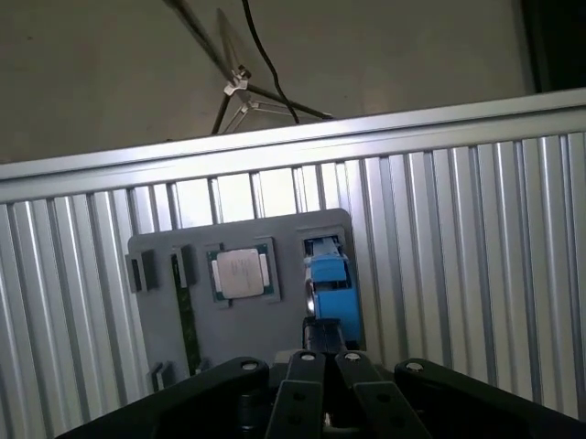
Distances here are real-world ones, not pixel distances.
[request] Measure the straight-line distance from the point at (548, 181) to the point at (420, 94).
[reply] roughly 86.9 centimetres
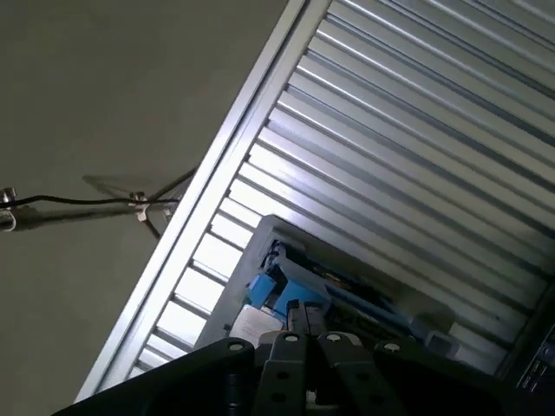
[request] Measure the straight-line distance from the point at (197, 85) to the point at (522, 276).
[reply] roughly 104.6 centimetres
